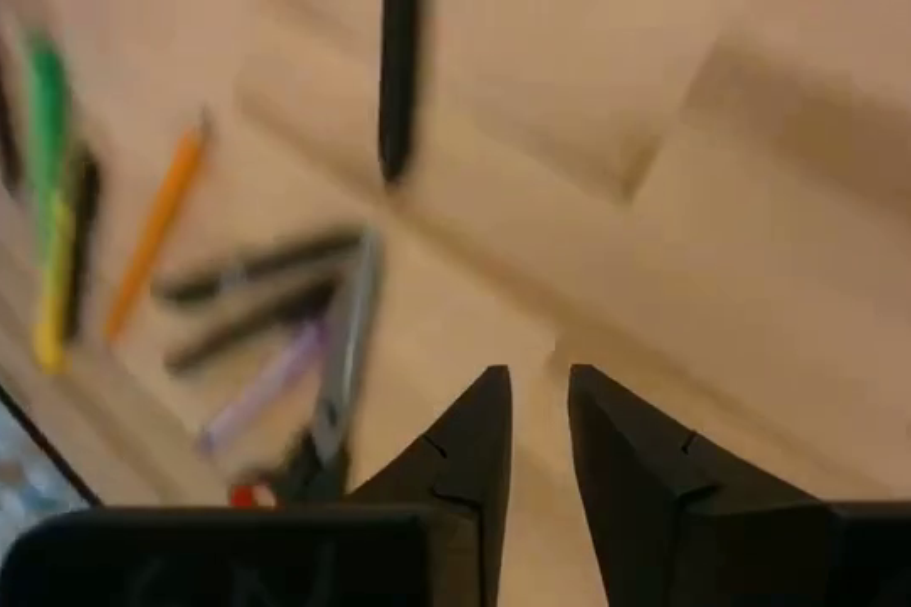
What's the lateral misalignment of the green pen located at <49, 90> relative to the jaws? 23.2 centimetres left, more or less.
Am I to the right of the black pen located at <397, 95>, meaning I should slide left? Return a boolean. True
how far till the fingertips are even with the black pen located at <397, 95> About 8.6 centimetres, forward only.
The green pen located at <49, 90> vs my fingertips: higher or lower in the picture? In the picture, the green pen located at <49, 90> appears higher than the fingertips.
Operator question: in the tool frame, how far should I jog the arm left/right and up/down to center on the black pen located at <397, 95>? Shift 4.2 centimetres left and 5.7 centimetres up.
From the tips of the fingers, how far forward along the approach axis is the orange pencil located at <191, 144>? 14.0 centimetres in the pointing direction.
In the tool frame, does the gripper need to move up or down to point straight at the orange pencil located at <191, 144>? It's up.
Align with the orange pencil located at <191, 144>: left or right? Pretty sure it's left.
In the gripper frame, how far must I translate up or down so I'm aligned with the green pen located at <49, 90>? Go 6.1 centimetres up.
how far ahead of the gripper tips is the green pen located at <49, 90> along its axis Close to 19.1 centimetres.
